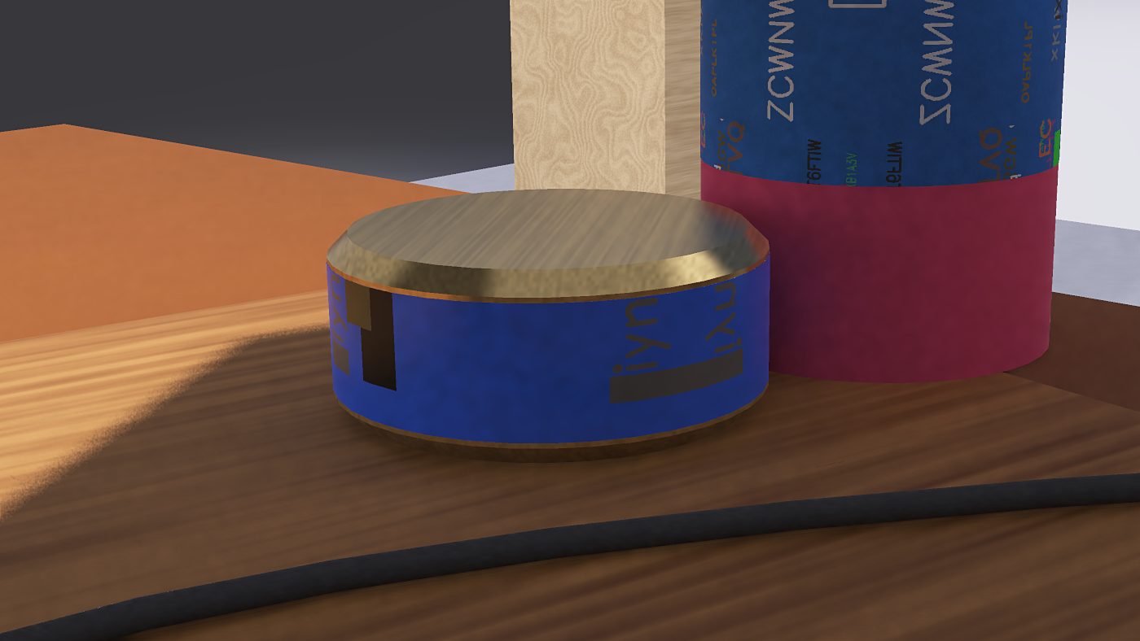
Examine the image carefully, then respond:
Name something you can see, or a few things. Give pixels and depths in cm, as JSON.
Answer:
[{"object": "can", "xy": [549, 323], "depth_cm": 29.5}]

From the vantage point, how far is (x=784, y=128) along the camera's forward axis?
34.4cm

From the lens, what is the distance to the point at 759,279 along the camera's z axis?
1.049ft

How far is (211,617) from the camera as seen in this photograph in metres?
0.245

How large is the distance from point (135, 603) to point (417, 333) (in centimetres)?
8.1

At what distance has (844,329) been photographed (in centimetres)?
34.8

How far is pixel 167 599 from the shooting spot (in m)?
0.241

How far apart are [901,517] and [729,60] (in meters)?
0.117

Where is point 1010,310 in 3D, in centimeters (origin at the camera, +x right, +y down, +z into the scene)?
(9.0, -0.2, 35.3)

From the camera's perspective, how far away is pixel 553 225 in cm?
33.3

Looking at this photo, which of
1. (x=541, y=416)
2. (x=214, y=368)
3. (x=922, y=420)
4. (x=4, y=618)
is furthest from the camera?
(x=214, y=368)

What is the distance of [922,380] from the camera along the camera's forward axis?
349 millimetres

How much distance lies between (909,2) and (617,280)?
84mm

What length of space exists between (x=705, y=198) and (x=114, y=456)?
135 mm

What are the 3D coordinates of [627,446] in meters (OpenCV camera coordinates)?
(0.010, 0.022, 0.305)

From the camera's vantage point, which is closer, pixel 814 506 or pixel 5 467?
pixel 814 506

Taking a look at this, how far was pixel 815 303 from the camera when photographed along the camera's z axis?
1.146ft

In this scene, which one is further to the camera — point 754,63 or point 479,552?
point 754,63
